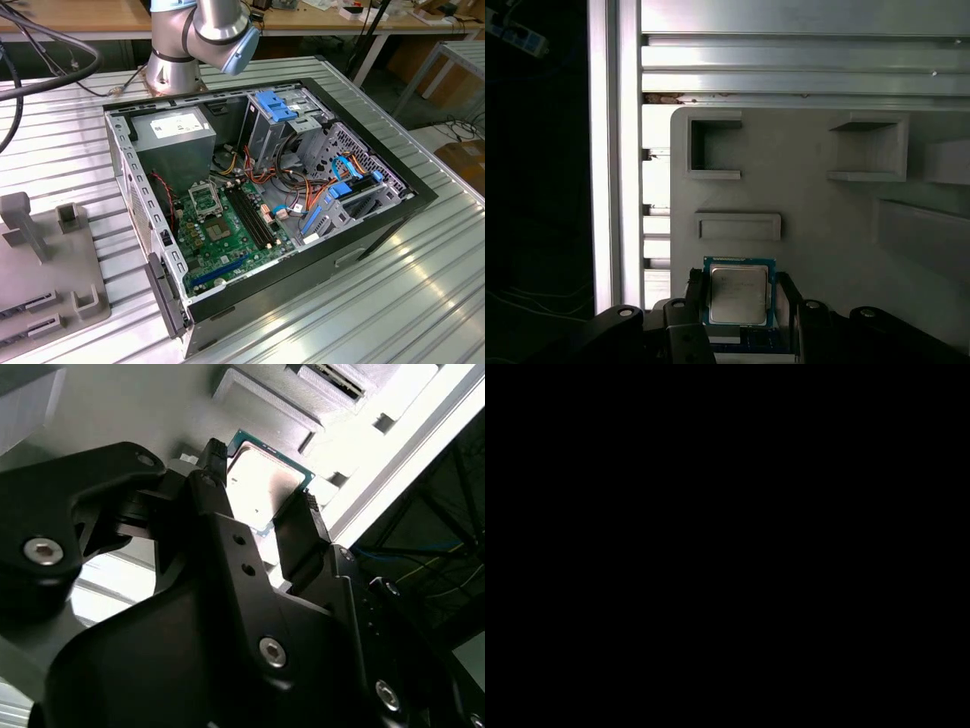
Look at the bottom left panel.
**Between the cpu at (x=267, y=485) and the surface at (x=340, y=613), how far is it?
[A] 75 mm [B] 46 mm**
A

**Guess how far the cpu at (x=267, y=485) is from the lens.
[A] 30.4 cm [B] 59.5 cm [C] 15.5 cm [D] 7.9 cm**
C

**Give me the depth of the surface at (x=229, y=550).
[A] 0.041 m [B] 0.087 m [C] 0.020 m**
B

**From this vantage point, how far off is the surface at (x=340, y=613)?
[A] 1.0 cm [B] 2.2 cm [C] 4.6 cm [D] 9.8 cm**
D

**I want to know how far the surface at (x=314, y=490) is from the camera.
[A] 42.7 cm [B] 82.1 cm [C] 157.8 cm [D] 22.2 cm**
D

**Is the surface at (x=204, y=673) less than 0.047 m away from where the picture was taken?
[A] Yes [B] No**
B

